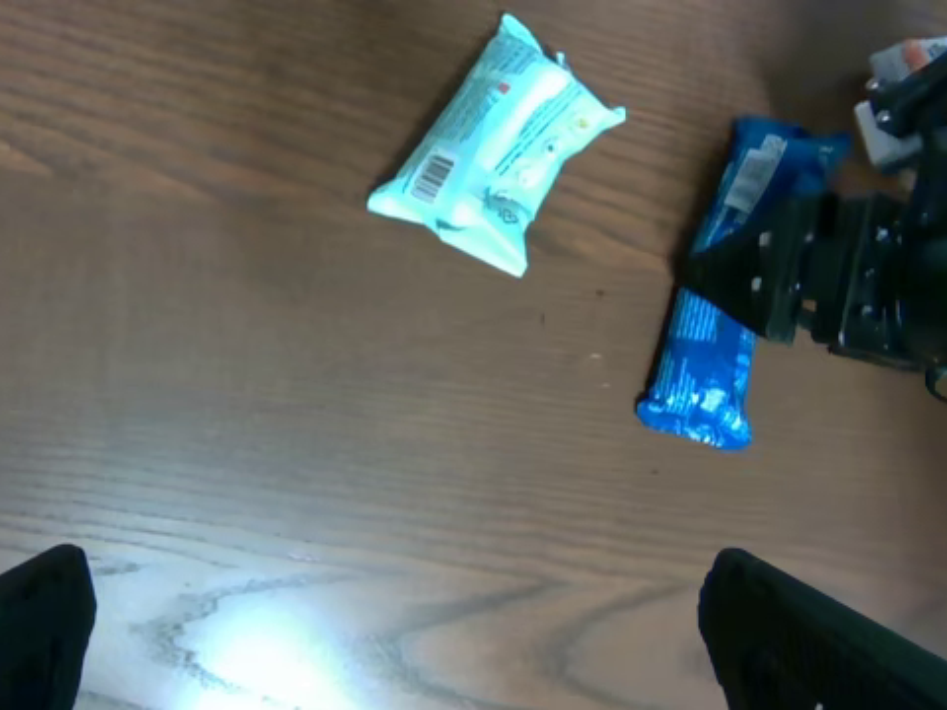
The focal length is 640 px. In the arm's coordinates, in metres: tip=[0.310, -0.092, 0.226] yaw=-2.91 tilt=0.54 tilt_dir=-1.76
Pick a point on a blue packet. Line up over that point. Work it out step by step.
Blue packet: pixel (786, 160)
Spot straight below the gripper: (283, 436)
Error right in the picture ≈ 0.268 m
Error up in the picture ≈ 0.152 m
Picture right, in the arm's axes = (cos(yaw), sin(yaw)) = (cos(-2.91), sin(-2.91)) = (-0.973, -0.230)
Picture up, in the arm's axes = (-sin(yaw), cos(yaw)) = (0.230, -0.973)
Move = error right × picture right + error up × picture up = 0.268 × (-0.973, -0.230) + 0.152 × (0.230, -0.973) = (-0.226, -0.210) m
Target = tip + move = (0.310, -0.092) + (-0.226, -0.210) = (0.084, -0.302) m
Distance to move = √((-0.226)² + (-0.210)²) = 0.309 m
Lined up before moving (within 0.02 m)? 0.309 ≥ 0.02, so no
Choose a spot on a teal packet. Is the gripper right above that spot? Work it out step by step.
Teal packet: pixel (521, 119)
Spot straight below the gripper: (283, 436)
Error right in the picture ≈ 0.111 m
Error up in the picture ≈ 0.159 m
Picture right, in the arm's axes = (cos(yaw), sin(yaw)) = (cos(-2.91), sin(-2.91)) = (-0.973, -0.230)
Picture up, in the arm's axes = (-sin(yaw), cos(yaw)) = (0.230, -0.973)
Move = error right × picture right + error up × picture up = 0.111 × (-0.973, -0.230) + 0.159 × (0.230, -0.973) = (-0.071, -0.180) m
Target = tip + move = (0.310, -0.092) + (-0.071, -0.180) = (0.239, -0.272) m
Distance to move = √((-0.071)² + (-0.180)²) = 0.193 m
Lined up (within 0.02 m)? 0.193 ≥ 0.02, so no
